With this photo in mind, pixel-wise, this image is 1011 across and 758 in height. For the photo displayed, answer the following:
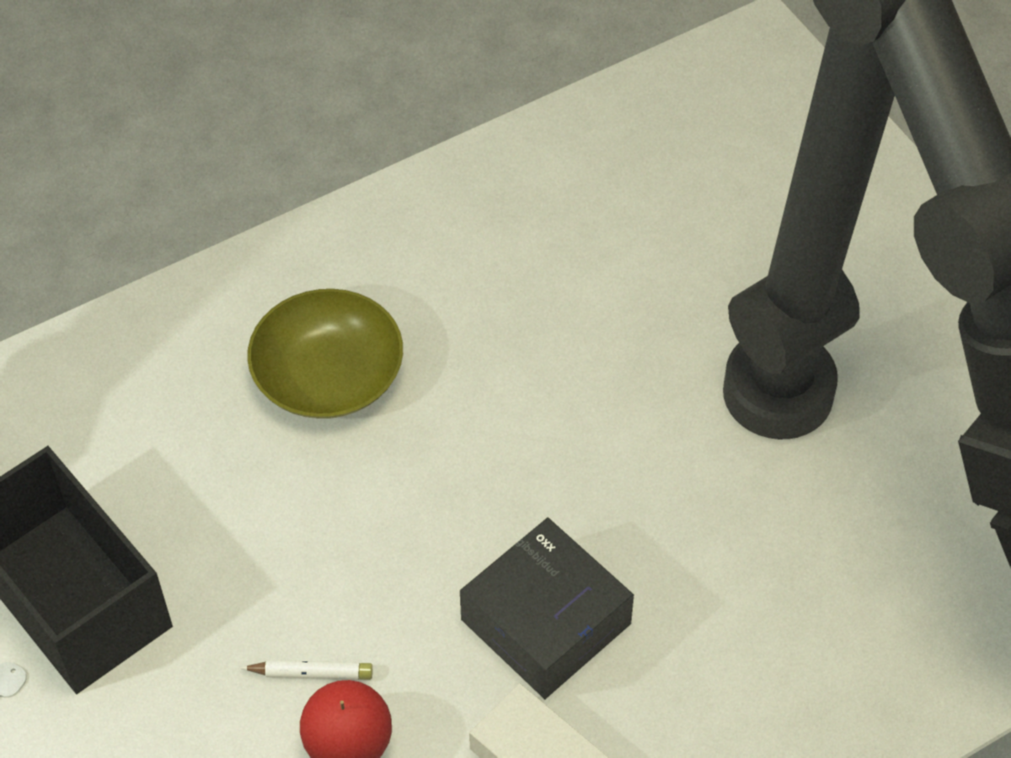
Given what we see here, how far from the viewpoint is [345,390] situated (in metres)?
1.648

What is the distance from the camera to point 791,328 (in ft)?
4.967

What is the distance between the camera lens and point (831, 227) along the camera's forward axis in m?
1.415

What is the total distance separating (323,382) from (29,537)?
0.262 meters

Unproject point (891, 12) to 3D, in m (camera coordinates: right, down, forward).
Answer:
(0.227, -0.215, 1.200)

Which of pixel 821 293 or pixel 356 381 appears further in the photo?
pixel 356 381

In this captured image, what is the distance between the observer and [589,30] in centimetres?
300.7

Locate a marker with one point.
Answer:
[312,669]

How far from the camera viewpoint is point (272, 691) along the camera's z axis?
150.3cm

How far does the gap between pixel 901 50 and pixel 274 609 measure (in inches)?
25.37

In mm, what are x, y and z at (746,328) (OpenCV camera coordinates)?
(183, -38, 1551)

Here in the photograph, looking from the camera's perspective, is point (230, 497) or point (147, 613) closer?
point (147, 613)

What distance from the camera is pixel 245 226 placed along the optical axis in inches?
110.40

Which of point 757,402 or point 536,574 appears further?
point 757,402

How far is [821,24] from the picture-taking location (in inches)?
118.62

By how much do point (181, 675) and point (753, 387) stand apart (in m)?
0.494

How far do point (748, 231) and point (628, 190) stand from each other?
0.111 meters

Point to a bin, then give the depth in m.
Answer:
(73,573), 1.556 m

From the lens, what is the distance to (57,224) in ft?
9.213
